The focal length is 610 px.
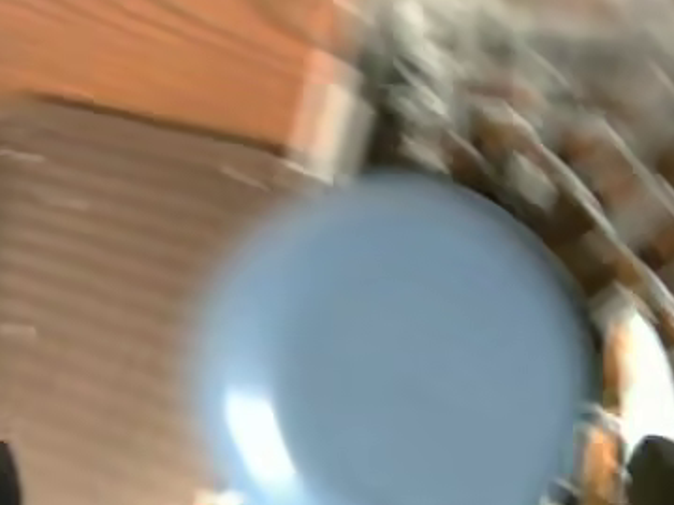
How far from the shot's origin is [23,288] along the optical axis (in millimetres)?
429

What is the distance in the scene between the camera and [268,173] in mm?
414

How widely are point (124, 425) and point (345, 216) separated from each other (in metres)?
0.228

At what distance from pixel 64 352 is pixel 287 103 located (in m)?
0.230

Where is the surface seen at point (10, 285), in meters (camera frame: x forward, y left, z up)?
(0.432, 0.235, -0.024)

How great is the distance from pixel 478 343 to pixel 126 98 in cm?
33.1

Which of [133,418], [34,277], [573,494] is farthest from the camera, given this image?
[34,277]

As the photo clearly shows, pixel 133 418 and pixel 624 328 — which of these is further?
pixel 133 418

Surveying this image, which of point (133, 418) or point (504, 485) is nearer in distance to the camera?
point (504, 485)

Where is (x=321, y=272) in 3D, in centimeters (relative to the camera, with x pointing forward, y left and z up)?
(25.7, 0.7, -0.8)

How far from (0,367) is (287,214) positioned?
0.279 m

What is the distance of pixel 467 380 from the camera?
264 millimetres

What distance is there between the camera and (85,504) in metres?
0.380

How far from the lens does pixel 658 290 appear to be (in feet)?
1.125

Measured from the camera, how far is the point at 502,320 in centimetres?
27.1

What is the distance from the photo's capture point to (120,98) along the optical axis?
1.504 ft

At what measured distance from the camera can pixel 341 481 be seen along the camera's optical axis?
0.819 ft

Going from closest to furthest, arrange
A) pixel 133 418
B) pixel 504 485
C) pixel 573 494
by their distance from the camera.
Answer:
1. pixel 504 485
2. pixel 573 494
3. pixel 133 418

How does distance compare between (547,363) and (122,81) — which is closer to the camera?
(547,363)

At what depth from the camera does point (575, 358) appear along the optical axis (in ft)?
0.923

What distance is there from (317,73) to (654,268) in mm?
251

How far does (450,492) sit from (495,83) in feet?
0.825

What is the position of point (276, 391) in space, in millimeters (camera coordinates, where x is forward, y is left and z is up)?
(248, 25, -57)
